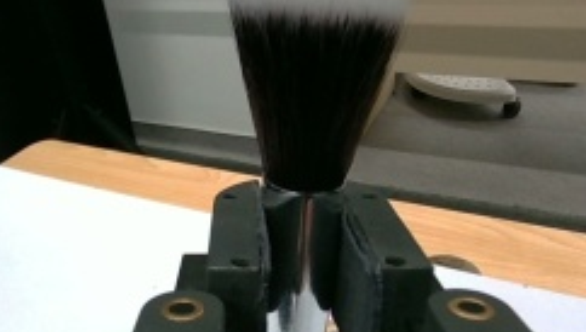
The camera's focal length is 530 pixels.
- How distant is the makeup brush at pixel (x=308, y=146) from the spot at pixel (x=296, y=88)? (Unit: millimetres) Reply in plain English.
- The Euclidean distance from the spot at pixel (x=296, y=88) to the makeup brush at pixel (x=308, y=146) measures 10 millimetres.
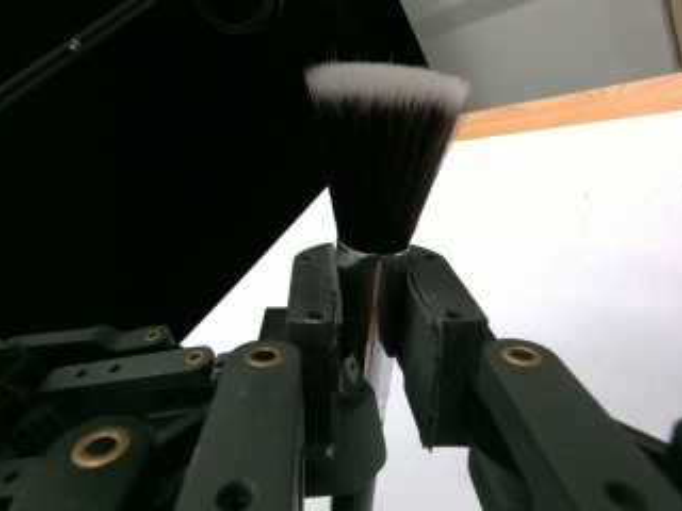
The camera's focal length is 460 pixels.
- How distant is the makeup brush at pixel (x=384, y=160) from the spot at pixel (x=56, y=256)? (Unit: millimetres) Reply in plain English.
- The Euclidean distance from the spot at pixel (x=56, y=256) to the makeup brush at pixel (x=384, y=160) measures 1167 millimetres.
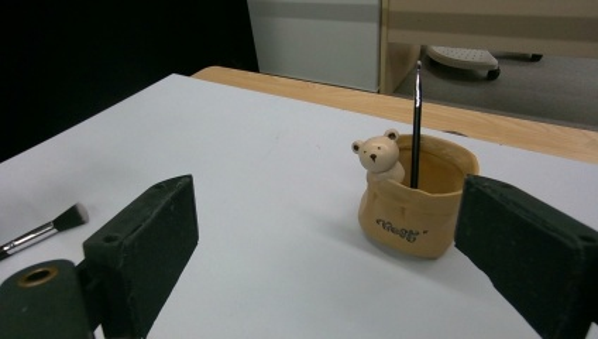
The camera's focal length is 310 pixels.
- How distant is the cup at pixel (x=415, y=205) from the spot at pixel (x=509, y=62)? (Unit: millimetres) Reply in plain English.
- The Euclidean distance from the spot at pixel (x=509, y=62) to the cup at pixel (x=415, y=205) measures 2039 millimetres.
